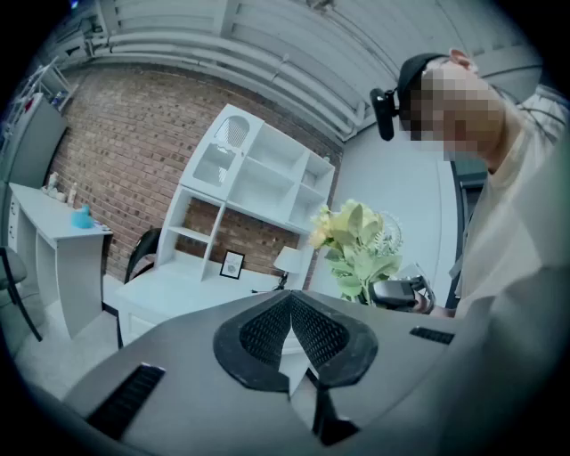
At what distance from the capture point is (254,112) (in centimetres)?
108.3

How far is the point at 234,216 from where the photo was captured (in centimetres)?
105.4

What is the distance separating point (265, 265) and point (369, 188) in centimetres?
119.8

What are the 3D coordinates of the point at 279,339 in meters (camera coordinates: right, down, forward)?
(-0.005, 0.087, 0.086)

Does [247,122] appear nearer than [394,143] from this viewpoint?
Yes

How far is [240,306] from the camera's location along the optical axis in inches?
3.01

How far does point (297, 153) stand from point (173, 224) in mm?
1060

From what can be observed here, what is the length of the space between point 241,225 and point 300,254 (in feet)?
1.736

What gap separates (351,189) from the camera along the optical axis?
1.312m

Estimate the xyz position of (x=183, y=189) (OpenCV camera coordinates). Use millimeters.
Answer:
(-585, -219, 642)

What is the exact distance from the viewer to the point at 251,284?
3.168 feet

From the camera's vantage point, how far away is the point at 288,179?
929 millimetres

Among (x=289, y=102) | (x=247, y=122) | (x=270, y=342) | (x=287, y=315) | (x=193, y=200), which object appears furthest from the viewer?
(x=289, y=102)

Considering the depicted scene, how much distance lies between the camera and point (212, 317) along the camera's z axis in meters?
0.062

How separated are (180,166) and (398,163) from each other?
72.15 inches

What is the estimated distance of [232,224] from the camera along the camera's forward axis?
1.049 meters

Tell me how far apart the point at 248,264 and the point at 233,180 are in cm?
69.6

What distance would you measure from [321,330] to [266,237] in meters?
1.117

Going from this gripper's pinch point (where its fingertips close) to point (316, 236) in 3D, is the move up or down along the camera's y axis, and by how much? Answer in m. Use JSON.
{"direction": "up", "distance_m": 0.039}

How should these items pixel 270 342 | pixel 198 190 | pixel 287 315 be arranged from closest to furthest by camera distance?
pixel 270 342
pixel 287 315
pixel 198 190

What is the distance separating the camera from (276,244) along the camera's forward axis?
3.965 ft

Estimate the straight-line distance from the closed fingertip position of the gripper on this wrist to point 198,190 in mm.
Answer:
793

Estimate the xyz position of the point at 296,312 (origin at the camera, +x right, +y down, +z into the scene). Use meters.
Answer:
(0.008, 0.067, 0.096)

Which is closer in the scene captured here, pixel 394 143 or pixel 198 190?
pixel 198 190

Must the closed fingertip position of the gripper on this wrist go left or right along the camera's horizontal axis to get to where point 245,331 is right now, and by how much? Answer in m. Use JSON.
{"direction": "left", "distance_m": 0.029}

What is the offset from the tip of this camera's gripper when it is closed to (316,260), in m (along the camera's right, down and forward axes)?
(0.328, 0.308, 1.313)

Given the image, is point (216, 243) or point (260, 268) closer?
point (216, 243)
